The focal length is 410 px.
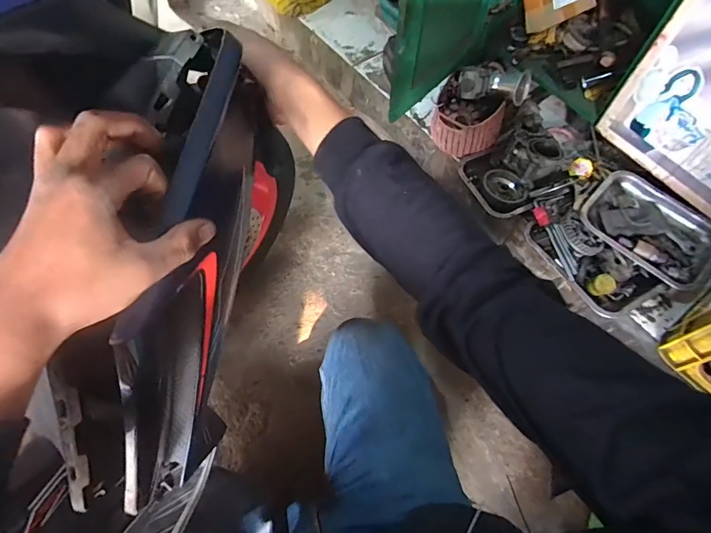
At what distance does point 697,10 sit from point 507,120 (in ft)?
1.17

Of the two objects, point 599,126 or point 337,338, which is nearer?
point 337,338

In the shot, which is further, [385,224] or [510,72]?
[510,72]

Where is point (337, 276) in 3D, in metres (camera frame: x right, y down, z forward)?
(-0.047, 0.024, 1.028)

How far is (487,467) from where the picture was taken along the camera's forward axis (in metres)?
0.82

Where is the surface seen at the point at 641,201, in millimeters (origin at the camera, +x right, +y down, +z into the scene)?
(613, -141, 906)

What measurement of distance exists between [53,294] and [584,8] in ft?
4.16

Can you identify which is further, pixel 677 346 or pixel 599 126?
pixel 599 126

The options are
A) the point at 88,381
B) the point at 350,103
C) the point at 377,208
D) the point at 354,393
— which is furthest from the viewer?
the point at 350,103

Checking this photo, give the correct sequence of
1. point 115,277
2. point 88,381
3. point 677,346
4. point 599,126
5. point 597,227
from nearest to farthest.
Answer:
point 115,277
point 88,381
point 677,346
point 597,227
point 599,126

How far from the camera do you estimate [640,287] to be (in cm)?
86.5

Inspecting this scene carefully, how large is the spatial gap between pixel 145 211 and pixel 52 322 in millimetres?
98

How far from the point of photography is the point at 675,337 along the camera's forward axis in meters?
0.78

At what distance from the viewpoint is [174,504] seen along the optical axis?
22.40 inches

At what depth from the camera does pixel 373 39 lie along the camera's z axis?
126.2 cm

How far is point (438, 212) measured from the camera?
331 mm

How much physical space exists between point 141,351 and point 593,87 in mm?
1086

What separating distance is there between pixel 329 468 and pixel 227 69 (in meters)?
0.55

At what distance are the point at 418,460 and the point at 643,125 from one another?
32.97 inches

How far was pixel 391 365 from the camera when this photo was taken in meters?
0.66

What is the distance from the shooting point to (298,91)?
1.271ft

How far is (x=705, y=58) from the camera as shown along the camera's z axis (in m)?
0.78

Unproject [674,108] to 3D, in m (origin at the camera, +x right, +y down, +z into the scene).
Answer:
(0.624, -0.310, 0.829)
